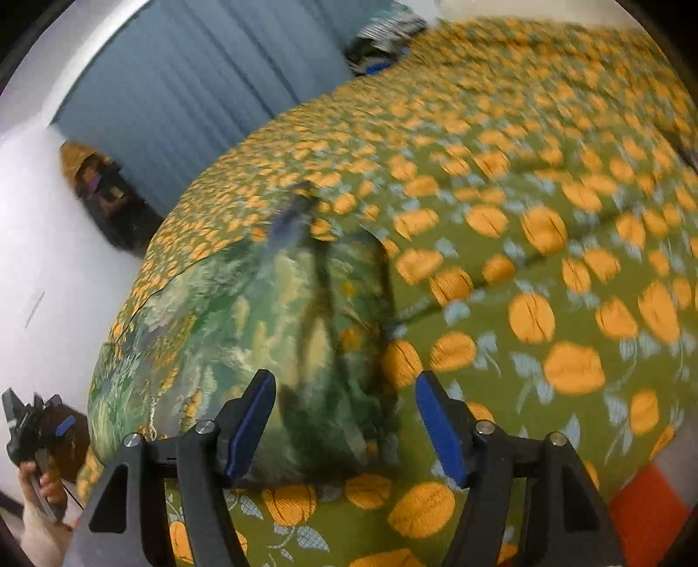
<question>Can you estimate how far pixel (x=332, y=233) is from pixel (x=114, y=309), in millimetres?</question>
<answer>2270 millimetres</answer>
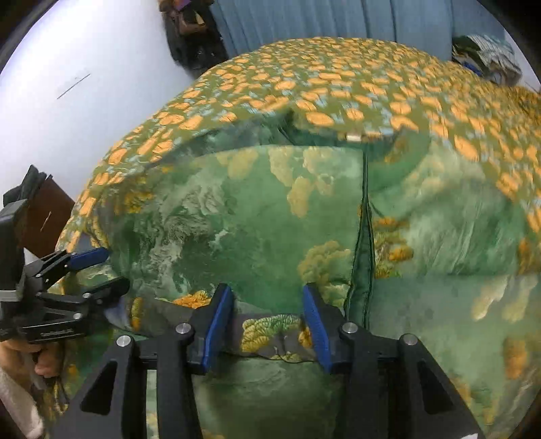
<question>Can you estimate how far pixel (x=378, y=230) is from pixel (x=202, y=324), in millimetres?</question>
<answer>119 millimetres</answer>
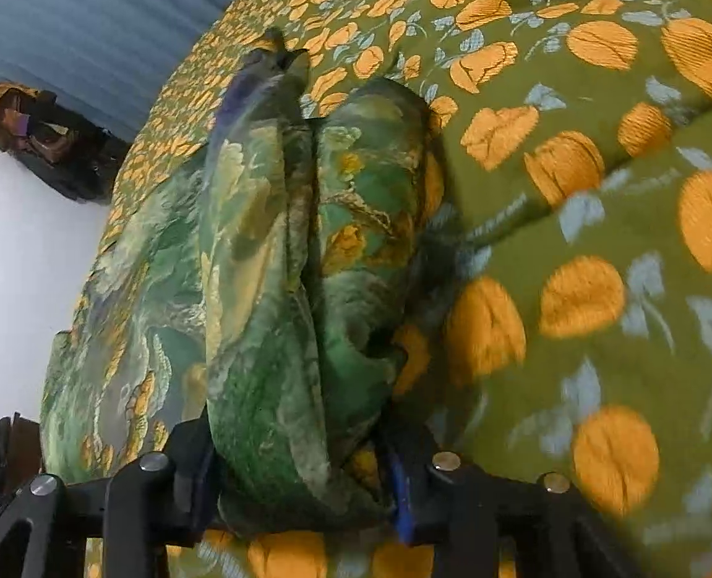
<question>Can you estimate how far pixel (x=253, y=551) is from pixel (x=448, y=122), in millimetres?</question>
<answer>227 millimetres</answer>
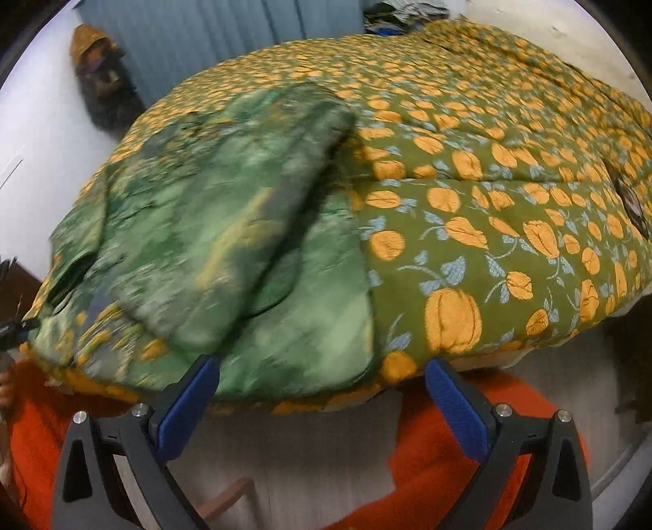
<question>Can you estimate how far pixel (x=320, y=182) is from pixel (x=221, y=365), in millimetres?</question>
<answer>160 millimetres</answer>
